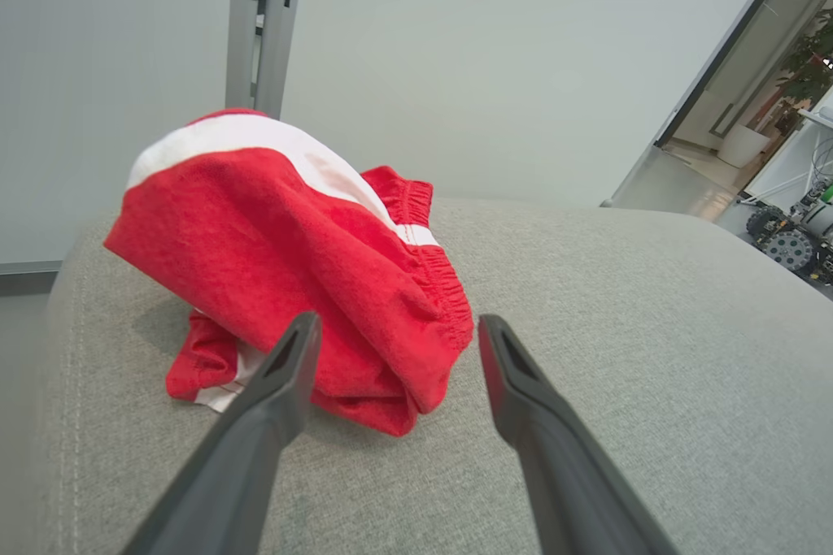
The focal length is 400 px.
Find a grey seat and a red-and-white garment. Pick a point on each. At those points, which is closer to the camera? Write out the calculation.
Grey seat: pixel (730, 384), depth ≈ 32.9 cm
Red-and-white garment: pixel (274, 234), depth ≈ 17.0 cm
Comparison: 17.0 < 32.9
Answer: red-and-white garment
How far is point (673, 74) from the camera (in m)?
0.878
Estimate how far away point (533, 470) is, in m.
0.073
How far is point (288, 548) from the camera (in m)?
0.164
